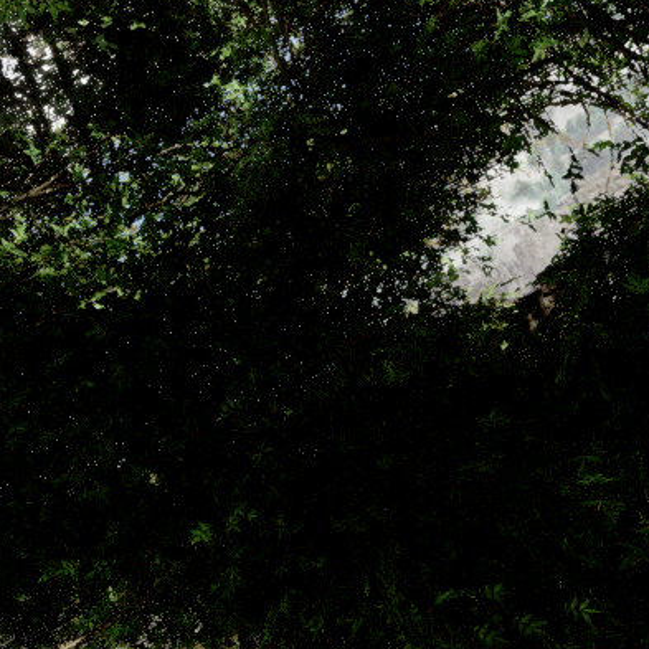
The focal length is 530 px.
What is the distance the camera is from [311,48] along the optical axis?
7.72 feet

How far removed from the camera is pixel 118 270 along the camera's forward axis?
341 centimetres

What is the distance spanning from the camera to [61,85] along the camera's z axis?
446cm

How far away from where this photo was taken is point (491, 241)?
4.72m

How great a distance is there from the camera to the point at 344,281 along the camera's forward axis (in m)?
3.10

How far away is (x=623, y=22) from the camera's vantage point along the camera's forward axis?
285 centimetres

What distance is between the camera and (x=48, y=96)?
4807 mm
